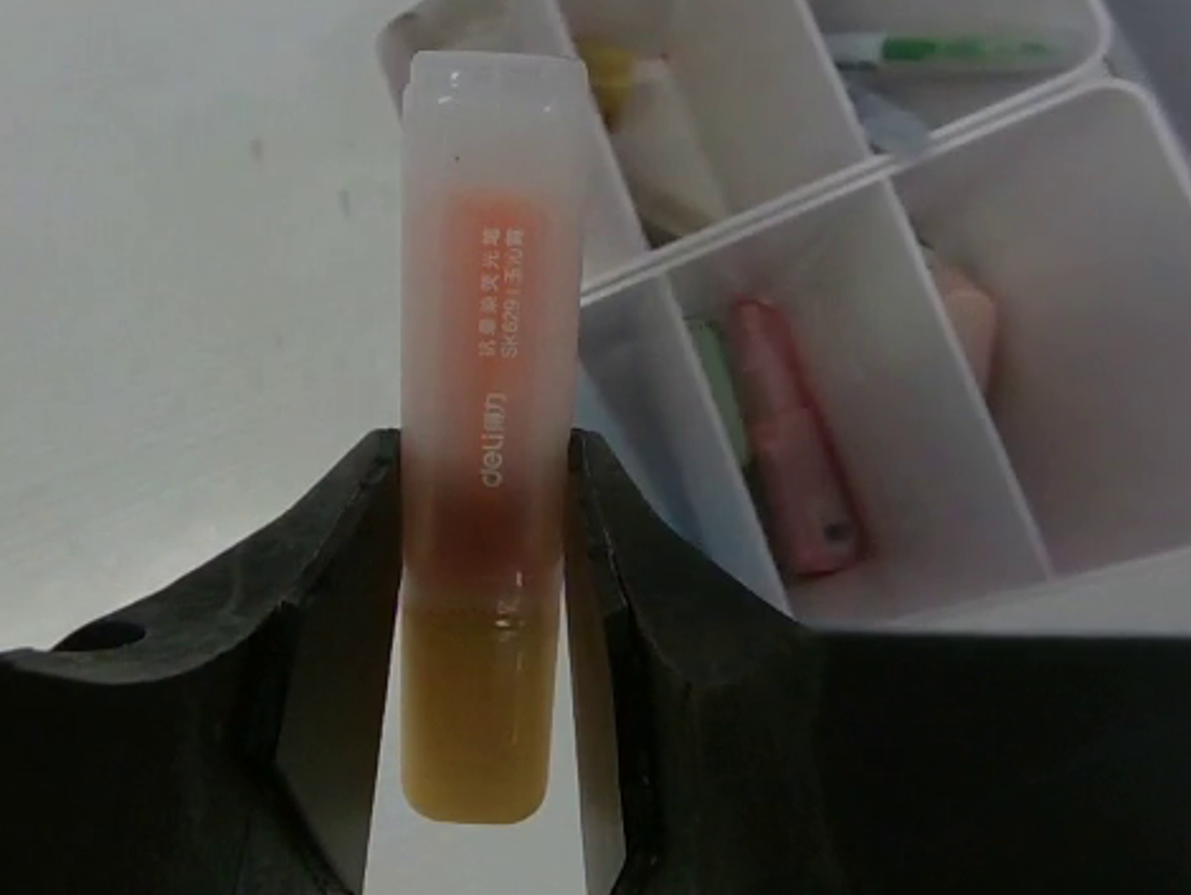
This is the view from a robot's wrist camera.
- Tell me how far into the scene the white divided tray sits, measured from the camera.
A: 104 millimeters
B: 206 millimeters
- B: 206 millimeters
- Any idea how wide the orange marker at pixel x=495, y=237 is?
A: 22 millimeters
B: 40 millimeters
- A: 22 millimeters
- need distance the white divided tray at pixel x=1007, y=122 to the green-marked pen at pixel x=943, y=49
A: 37 millimeters
B: 19 millimeters
- A: 37 millimeters
- Roughly how long would you say the orange marker at pixel x=495, y=237 is?
A: 375 millimeters
B: 110 millimeters
C: 203 millimeters
D: 60 millimeters
- B: 110 millimeters
- What's the 3D distance the pink marker at pixel x=796, y=444 to the orange marker at pixel x=495, y=237?
A: 440 millimeters
B: 202 millimeters
- B: 202 millimeters
